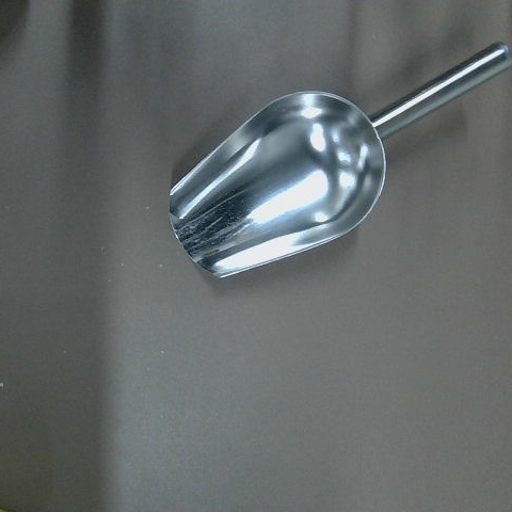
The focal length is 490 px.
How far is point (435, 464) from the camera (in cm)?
38.0
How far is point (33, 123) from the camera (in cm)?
34.9
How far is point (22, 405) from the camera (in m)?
0.361
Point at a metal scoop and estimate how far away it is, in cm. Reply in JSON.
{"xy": [280, 188], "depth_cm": 33.3}
